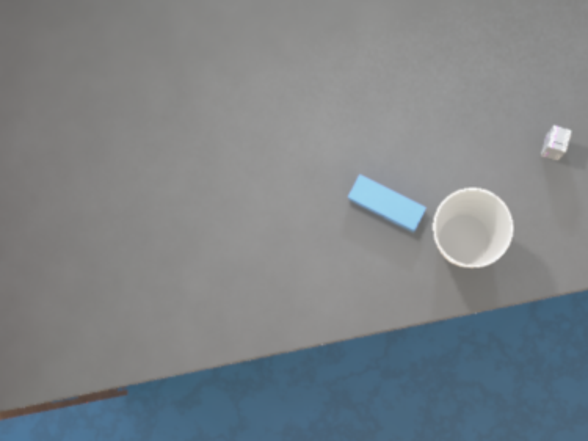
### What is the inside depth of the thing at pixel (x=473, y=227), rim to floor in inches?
5

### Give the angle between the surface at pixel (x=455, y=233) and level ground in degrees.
0

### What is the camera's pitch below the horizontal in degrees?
81

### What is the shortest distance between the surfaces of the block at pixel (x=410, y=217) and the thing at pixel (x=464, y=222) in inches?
1

